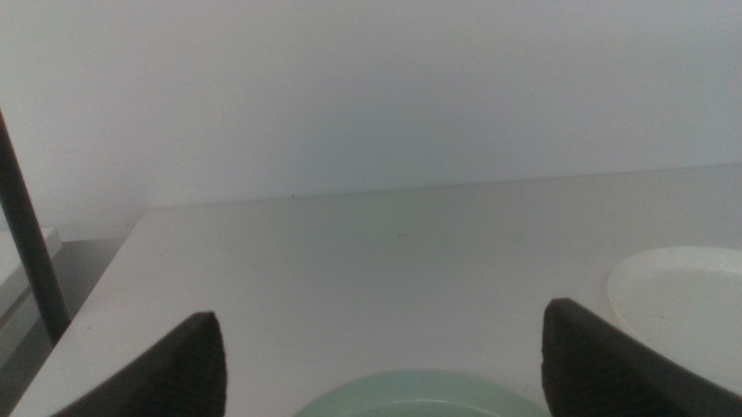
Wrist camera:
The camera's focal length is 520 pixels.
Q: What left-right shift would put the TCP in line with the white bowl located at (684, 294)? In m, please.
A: I need to move sideways to line up with the white bowl located at (684, 294), and the move is 0.257 m to the right.
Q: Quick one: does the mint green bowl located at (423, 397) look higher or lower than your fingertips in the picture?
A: The mint green bowl located at (423, 397) is lower in the picture.
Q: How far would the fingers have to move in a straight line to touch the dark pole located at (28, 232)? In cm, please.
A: The distance from the fingertips to the dark pole located at (28, 232) is 36.9 cm.
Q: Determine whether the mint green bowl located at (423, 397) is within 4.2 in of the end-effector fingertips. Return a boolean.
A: False
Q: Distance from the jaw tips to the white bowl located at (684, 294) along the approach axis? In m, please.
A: Only counting the approach direction, the white bowl located at (684, 294) is forward of the fingertip plane by 0.283 m.
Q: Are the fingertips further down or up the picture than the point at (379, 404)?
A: In the picture, the fingertips appear further up.
